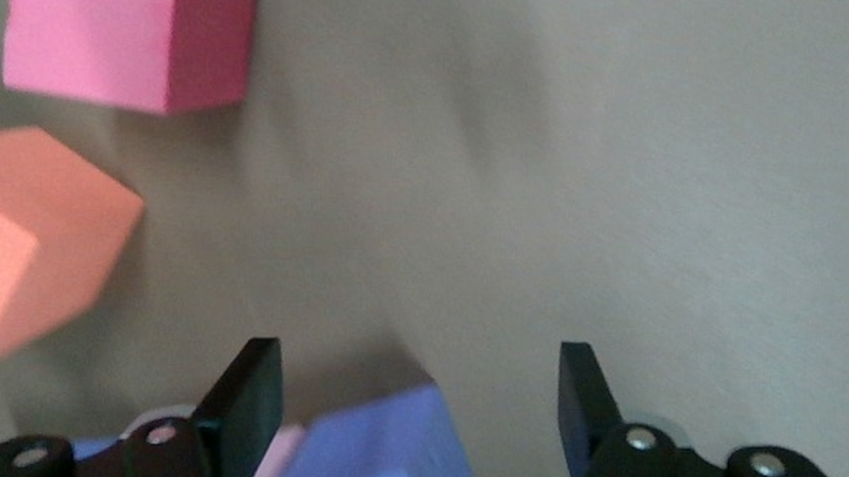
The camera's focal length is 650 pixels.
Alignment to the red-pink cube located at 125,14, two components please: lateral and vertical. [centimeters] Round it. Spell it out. Ten centimetres left, then ten centimetres up
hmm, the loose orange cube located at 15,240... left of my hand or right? Left
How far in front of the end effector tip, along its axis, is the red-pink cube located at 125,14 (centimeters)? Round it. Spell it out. Five centimetres
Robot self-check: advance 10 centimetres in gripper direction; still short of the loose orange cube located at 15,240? No
